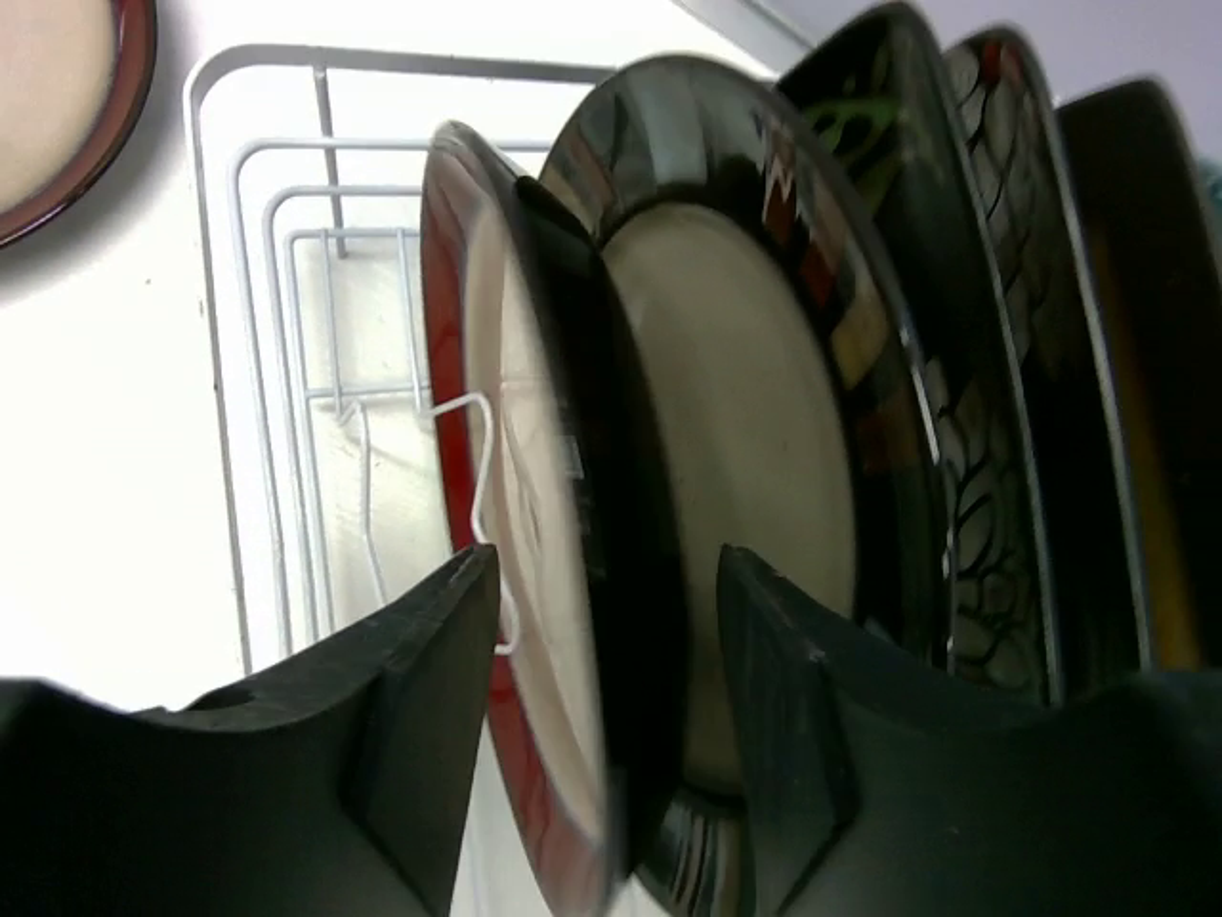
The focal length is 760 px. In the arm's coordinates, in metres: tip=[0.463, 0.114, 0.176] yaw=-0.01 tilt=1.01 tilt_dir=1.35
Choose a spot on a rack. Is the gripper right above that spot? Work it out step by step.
Rack: at (268, 383)
Where the gripper would land: (477, 551)
Gap right in the image ≈ -0.084 m
Gap up in the image ≈ 0.065 m
Image right, in the arm's axes = (cos(yaw), sin(yaw)) = (cos(-0.01), sin(-0.01)) = (1.000, -0.010)
Image up, in the arm's axes = (-sin(yaw), cos(yaw)) = (0.010, 1.000)
Move = gap right × image right + gap up × image up = -0.084 × (1.000, -0.010) + 0.065 × (0.010, 1.000) = (-0.083, 0.066) m
Goal = tip + move = (0.463, 0.114) + (-0.083, 0.066) = (0.380, 0.180) m
Distance to move = √((-0.083)² + 0.066²) = 0.106 m
Lined up (within 0.02 m)? 0.106 ≥ 0.02, so no
